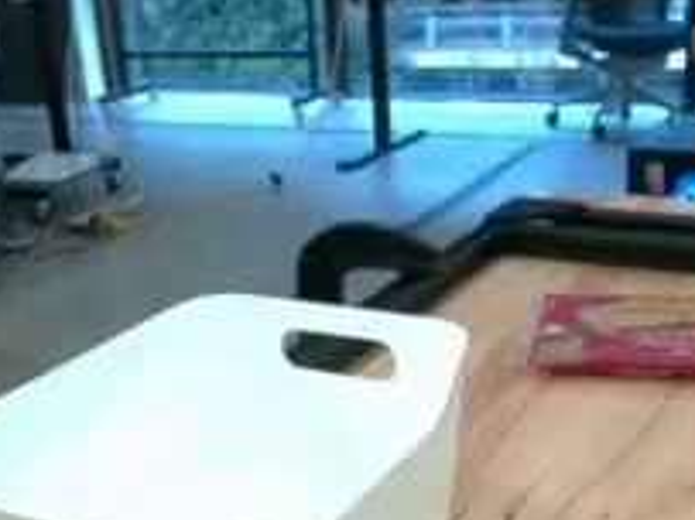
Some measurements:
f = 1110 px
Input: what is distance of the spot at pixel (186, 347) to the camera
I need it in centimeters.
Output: I'd estimate 49.4 centimeters.
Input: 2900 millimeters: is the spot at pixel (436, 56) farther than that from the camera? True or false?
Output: True.
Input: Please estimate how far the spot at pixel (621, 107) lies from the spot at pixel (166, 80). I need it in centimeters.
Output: About 216.9 centimeters.
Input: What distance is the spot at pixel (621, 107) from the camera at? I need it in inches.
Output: About 187.0 inches.
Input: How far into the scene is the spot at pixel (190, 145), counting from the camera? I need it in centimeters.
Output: About 526.0 centimeters.
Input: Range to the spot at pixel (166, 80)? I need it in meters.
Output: It's about 5.510 meters away.
